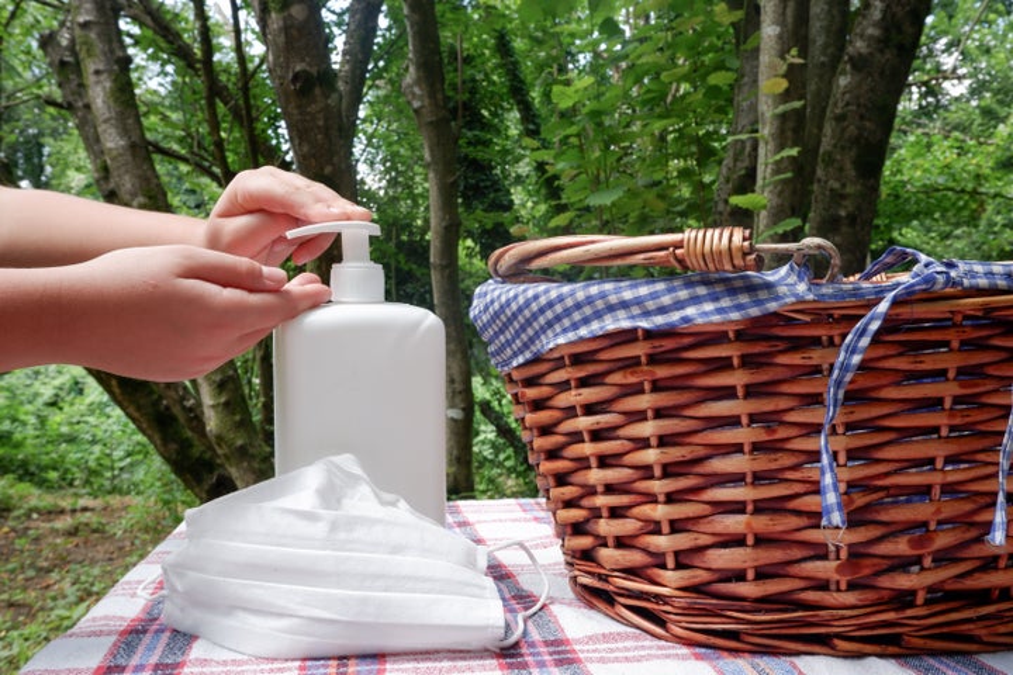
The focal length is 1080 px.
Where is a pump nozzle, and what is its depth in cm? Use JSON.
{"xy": [353, 260], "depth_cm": 60.5}
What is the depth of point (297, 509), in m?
0.51
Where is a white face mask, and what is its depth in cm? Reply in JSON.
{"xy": [331, 574], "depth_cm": 49.8}
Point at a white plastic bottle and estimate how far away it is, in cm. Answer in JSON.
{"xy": [365, 381], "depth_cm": 56.4}
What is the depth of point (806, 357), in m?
0.48
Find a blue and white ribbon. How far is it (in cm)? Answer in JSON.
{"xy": [863, 338], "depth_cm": 45.9}
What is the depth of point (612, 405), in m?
0.52
